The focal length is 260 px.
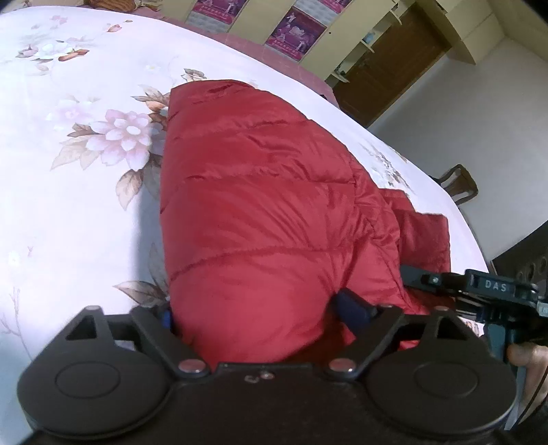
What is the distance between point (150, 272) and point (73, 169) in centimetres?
10.3

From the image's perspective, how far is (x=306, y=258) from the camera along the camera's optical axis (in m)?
0.12

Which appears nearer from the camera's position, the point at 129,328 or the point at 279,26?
the point at 129,328

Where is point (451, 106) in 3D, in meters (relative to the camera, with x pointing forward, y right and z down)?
(2.137, 2.088, -1.468)

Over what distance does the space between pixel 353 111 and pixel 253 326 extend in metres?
3.49

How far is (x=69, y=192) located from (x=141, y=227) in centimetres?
6.3

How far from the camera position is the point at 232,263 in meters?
0.10

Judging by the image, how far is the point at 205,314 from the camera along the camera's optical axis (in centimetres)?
9.5

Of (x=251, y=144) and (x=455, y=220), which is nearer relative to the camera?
(x=251, y=144)

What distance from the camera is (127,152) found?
18.5 centimetres

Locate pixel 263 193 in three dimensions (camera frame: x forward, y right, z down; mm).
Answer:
(119, -3, -19)

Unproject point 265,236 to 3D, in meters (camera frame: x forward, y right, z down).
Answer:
(0.112, -0.002, 0.001)

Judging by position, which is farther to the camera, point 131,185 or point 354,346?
point 131,185

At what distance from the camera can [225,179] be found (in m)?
0.12

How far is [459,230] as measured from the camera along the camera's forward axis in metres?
0.77

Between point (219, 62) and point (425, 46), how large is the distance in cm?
331.4

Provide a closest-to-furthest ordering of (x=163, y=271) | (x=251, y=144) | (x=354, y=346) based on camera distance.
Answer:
(x=354, y=346) < (x=251, y=144) < (x=163, y=271)

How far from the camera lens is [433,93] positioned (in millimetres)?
2380

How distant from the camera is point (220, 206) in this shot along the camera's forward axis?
112 millimetres

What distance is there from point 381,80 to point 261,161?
3369mm

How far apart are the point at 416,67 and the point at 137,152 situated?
357.3 cm

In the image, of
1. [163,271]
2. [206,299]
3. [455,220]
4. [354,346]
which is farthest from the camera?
[455,220]

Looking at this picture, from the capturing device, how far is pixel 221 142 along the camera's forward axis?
133mm
